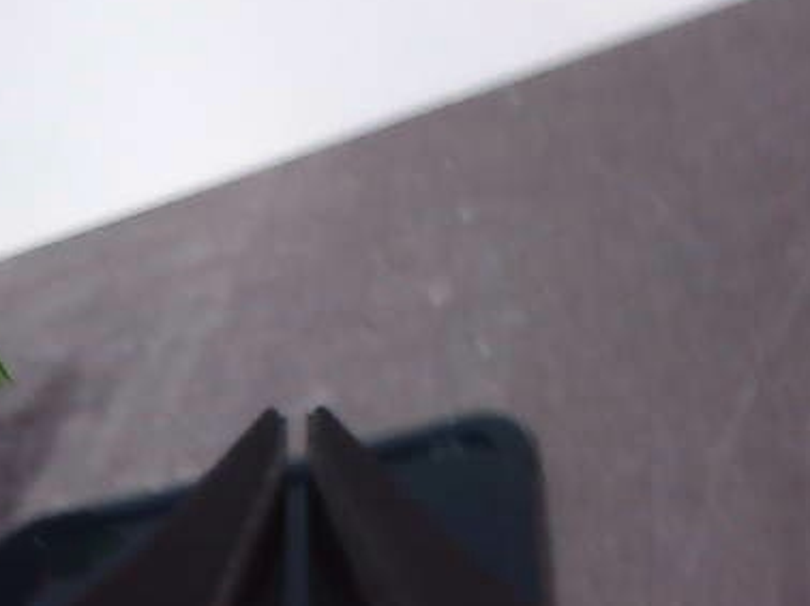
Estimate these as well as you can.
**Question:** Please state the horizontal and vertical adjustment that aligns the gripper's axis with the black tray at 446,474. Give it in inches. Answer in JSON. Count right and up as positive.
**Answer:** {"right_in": 2.5, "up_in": -6.9}

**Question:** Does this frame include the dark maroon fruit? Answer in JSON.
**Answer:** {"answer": false}

